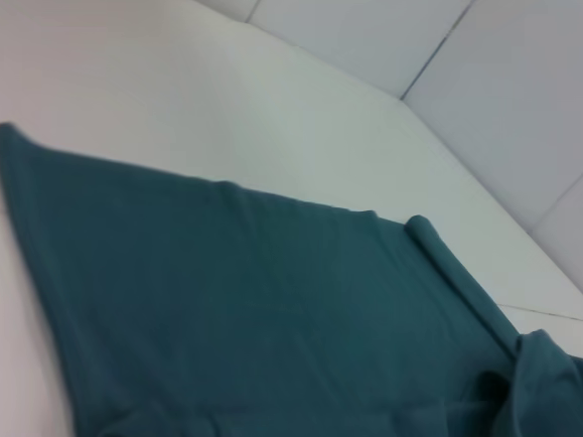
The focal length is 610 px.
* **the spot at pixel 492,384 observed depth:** 51.4 cm.
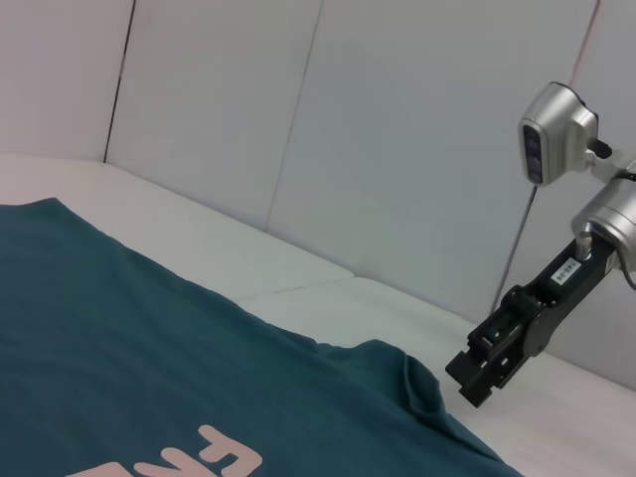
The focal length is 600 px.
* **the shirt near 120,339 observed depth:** 47.8 cm.
